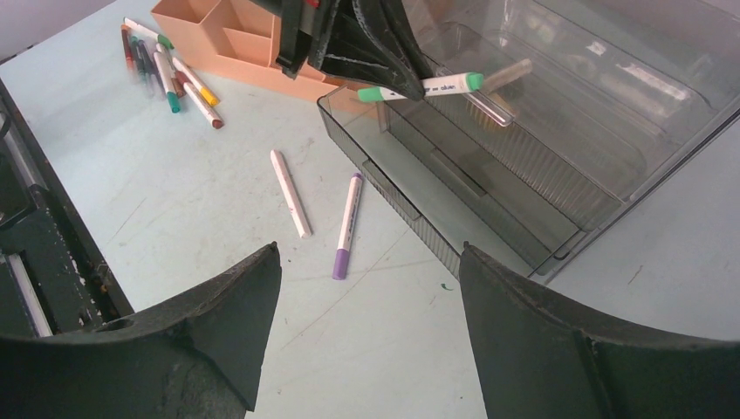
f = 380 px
Q1. what is distance of the point at (460, 341) to the camera
[centimeters] A rough figure will do.
A1. Approx. 34 cm.

Q2. need distance the white marker at (290, 192) to the purple-ended marker at (346, 226)
[centimeters] A rough figure will do.
A2. Approx. 8 cm.

Q3. Does the purple-ended marker at (346, 226) lie beyond 74 cm of the camera? Yes or no?
A3. No.

Q4. How far is the point at (5, 228) beyond the point at (506, 302) as seen from the camera in centimeters? A rough figure will do.
A4. Approx. 35 cm.

